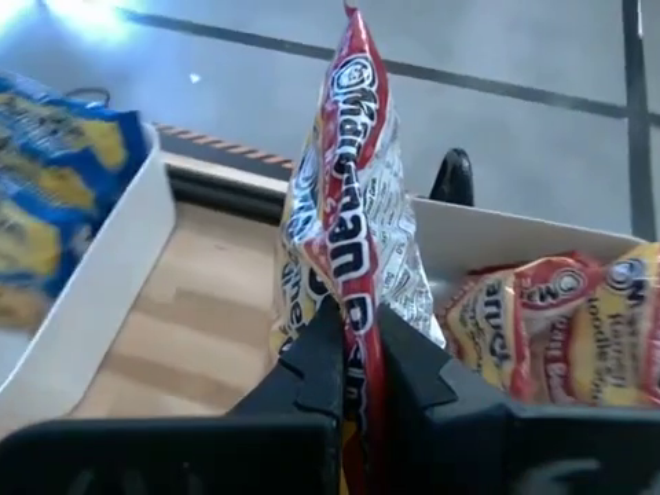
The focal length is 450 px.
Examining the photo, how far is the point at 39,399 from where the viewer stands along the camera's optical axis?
23.7 centimetres

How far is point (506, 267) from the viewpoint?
28.3 cm

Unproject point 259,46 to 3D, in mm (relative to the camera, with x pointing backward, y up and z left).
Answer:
(-1779, 811, 286)

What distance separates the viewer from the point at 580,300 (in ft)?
0.743

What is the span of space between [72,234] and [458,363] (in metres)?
0.220

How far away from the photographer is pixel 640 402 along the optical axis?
0.197 metres

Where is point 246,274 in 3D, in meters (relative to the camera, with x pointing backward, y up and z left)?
(-0.328, -0.020, 0.062)

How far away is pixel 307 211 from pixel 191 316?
22.8cm

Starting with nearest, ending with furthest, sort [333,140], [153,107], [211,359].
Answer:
[333,140]
[211,359]
[153,107]

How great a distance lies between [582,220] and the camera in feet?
4.636

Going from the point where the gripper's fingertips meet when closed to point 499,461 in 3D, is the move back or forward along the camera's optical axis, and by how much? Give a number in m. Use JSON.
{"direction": "back", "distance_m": 0.068}

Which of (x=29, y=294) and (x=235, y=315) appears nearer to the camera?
(x=29, y=294)

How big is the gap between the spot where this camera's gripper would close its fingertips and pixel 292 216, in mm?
31

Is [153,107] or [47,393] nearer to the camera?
[47,393]

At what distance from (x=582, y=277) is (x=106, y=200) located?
0.258 m

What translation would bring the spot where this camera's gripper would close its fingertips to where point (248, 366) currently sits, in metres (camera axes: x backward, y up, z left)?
(-0.185, -0.060, 0.060)

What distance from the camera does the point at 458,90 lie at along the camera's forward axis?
5.528 feet

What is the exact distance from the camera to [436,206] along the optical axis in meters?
0.263

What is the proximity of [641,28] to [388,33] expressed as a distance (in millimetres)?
1073

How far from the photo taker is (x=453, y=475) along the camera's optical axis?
51 millimetres

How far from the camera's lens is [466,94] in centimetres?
167.7

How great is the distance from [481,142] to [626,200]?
0.485 m

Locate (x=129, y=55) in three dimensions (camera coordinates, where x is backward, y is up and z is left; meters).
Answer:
(-1.730, 0.763, 0.796)

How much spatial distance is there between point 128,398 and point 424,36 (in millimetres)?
1900

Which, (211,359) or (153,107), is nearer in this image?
(211,359)

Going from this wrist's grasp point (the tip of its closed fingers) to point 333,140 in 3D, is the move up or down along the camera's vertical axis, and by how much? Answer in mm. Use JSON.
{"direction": "up", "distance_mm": 43}

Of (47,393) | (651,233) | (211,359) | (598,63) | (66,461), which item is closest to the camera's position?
(66,461)
